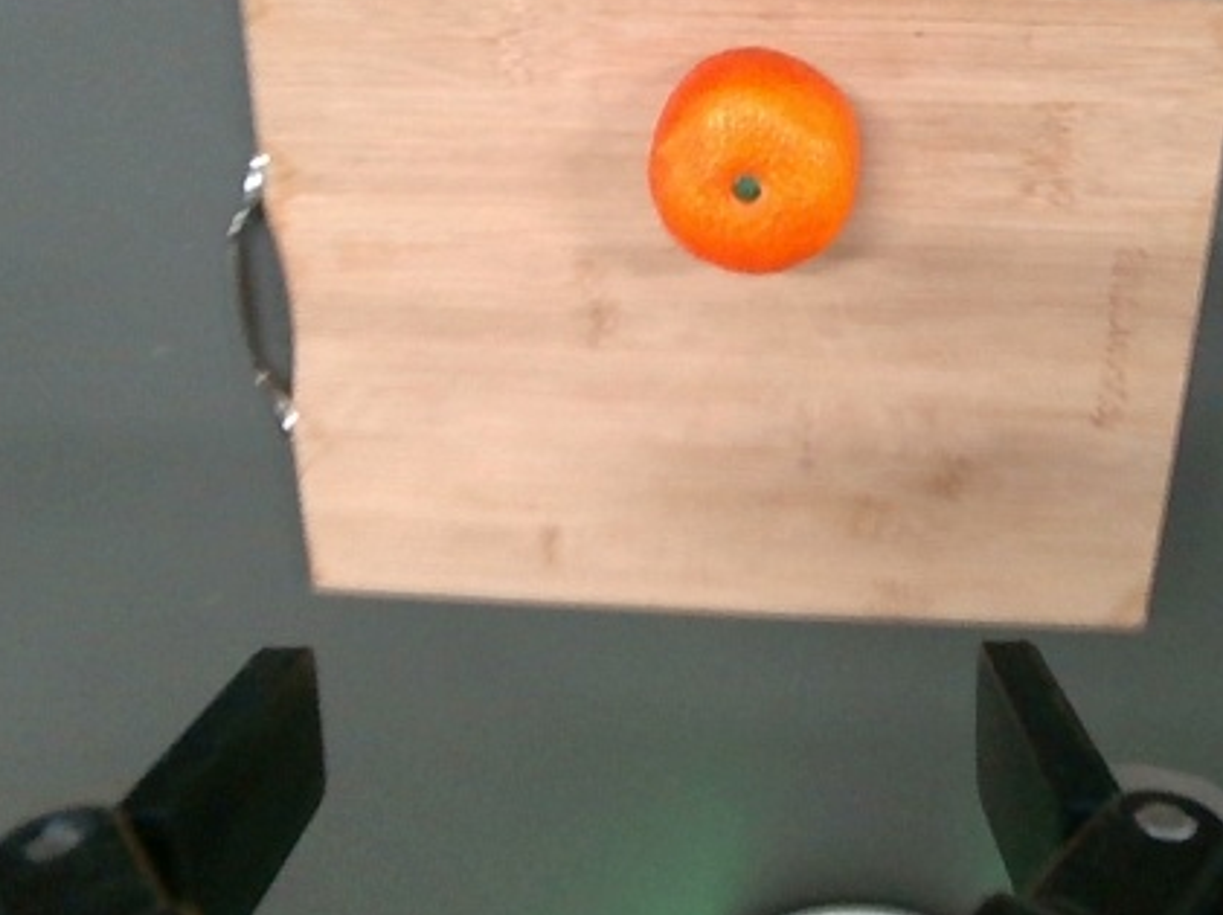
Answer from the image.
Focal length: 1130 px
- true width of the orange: 0.063m
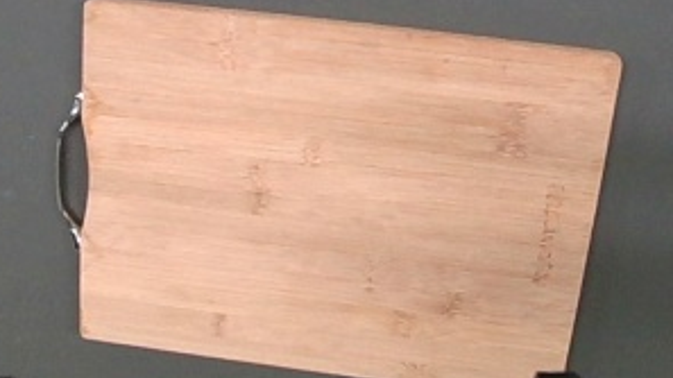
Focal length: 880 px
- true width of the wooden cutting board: 0.323m
